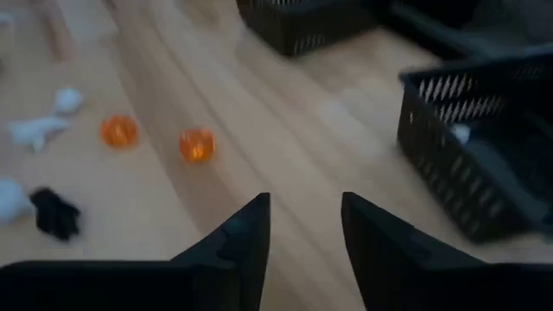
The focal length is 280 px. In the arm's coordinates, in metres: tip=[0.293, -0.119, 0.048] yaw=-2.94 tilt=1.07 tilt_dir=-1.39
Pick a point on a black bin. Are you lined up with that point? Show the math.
Black bin: pixel (486, 172)
Going straight down, the gripper lands at: (294, 259)
Error right in the picture: about 0.089 m
Error up in the picture: about 0.024 m
Picture right, in the arm's axes = (cos(yaw), sin(yaw)) = (cos(-2.94), sin(-2.94)) = (-0.980, -0.200)
Picture up, in the arm's axes = (-sin(yaw), cos(yaw)) = (0.200, -0.980)
Move = error right * picture right + error up * picture up = 0.089 * (-0.980, -0.200) + 0.024 * (0.200, -0.980) = (-0.082, -0.041) m
Target = tip + move = (0.293, -0.119) + (-0.082, -0.041) = (0.211, -0.160) m
Length of the move = sqrt((-0.082)^2 + (-0.041)^2) = 0.092 m
Lined up (within 0.02 m)? 0.092 >= 0.02, so no
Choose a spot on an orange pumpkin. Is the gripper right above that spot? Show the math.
Orange pumpkin: pixel (196, 142)
Going straight down, the gripper lands at: (294, 259)
Error right in the picture: about -0.064 m
Error up in the picture: about 0.072 m
Picture right, in the arm's axes = (cos(yaw), sin(yaw)) = (cos(-2.94), sin(-2.94)) = (-0.980, -0.200)
Picture up, in the arm's axes = (-sin(yaw), cos(yaw)) = (0.200, -0.980)
Move = error right * picture right + error up * picture up = -0.064 * (-0.980, -0.200) + 0.072 * (0.200, -0.980) = (0.077, -0.058) m
Target = tip + move = (0.293, -0.119) + (0.077, -0.058) = (0.370, -0.177) m
Length of the move = sqrt(0.077^2 + (-0.058)^2) = 0.096 m
Lined up (within 0.02 m)? 0.096 >= 0.02, so no
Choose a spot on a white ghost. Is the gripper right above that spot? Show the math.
White ghost: pixel (31, 130)
Going straight down, the gripper lands at: (294, 259)
Error right in the picture: about -0.176 m
Error up in the picture: about 0.078 m
Picture right, in the arm's axes = (cos(yaw), sin(yaw)) = (cos(-2.94), sin(-2.94)) = (-0.980, -0.200)
Picture up, in the arm's axes = (-sin(yaw), cos(yaw)) = (0.200, -0.980)
Move = error right * picture right + error up * picture up = -0.176 * (-0.980, -0.200) + 0.078 * (0.200, -0.980) = (0.188, -0.041) m
Target = tip + move = (0.293, -0.119) + (0.188, -0.041) = (0.481, -0.160) m
Length of the move = sqrt(0.188^2 + (-0.041)^2) = 0.192 m
Lined up (within 0.02 m)? 0.192 >= 0.02, so no
